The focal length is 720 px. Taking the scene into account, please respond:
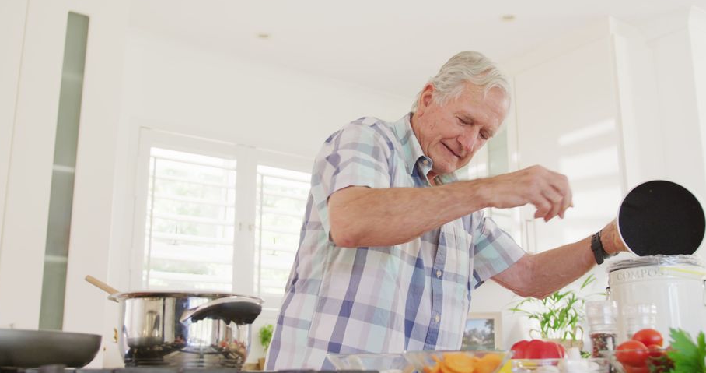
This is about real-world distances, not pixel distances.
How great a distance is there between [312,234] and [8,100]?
169 cm

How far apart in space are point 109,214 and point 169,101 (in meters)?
1.42

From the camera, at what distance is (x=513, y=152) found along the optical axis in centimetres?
449

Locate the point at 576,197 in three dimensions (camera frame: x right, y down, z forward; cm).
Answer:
(126, 6, 403)

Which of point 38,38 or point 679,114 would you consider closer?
point 38,38

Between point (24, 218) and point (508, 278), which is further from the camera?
point (24, 218)

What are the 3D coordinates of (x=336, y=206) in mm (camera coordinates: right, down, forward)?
(-30, 37, 1324)

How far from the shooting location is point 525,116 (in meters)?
4.42

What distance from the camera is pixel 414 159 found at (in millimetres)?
1616

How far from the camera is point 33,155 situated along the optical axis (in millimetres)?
2669

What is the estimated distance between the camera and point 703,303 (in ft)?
4.45

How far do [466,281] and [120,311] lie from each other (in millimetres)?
859

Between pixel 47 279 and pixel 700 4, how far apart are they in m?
3.43

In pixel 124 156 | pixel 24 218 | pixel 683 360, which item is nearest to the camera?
pixel 683 360

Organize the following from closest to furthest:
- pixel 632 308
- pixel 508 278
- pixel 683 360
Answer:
pixel 683 360
pixel 632 308
pixel 508 278

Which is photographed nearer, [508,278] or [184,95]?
[508,278]

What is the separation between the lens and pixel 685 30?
390cm

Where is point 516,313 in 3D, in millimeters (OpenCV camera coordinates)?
(976, 756, 4278)

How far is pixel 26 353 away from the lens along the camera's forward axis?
73 cm

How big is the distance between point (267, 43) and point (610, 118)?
1.96 meters

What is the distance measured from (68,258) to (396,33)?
2.22m

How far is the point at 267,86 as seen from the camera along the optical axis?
445 centimetres

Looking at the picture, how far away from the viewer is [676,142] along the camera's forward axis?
12.6ft
